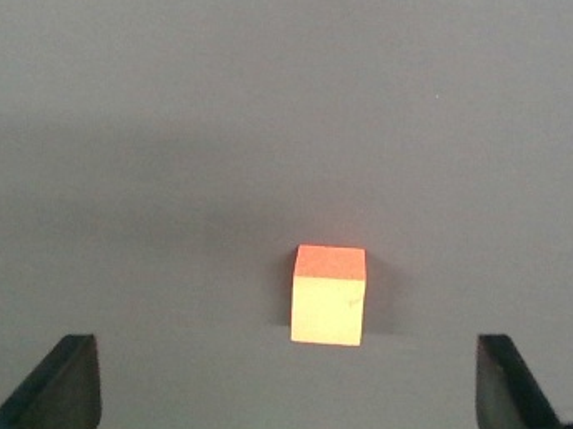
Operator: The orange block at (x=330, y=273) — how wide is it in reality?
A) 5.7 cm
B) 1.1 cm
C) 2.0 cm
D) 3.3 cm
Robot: A
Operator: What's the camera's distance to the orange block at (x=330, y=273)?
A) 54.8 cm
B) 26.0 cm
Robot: A
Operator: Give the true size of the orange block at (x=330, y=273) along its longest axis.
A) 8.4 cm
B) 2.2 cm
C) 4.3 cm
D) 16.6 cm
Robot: A
